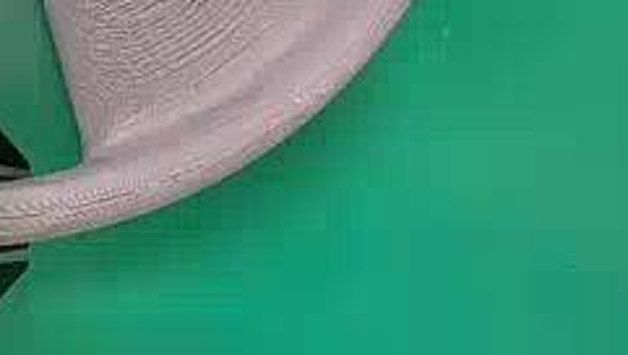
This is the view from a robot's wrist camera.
Question: Looking at this photo, what's the depth of the spot at pixel (x=199, y=27)?
Answer: 15.3 centimeters

Question: quick q: the wheel @ (x=131, y=184) under 23 centimeters from the cam? Yes or no?
Answer: yes

Question: Depth reading at the spot at pixel (x=392, y=264)?
Answer: 25.1 centimeters

Question: Tell me the distance from the viewpoint to the spot at pixel (x=42, y=160).
Answer: 17.6 centimeters

Question: Camera-to-spot at pixel (x=480, y=103) range?
Answer: 26.8 centimeters

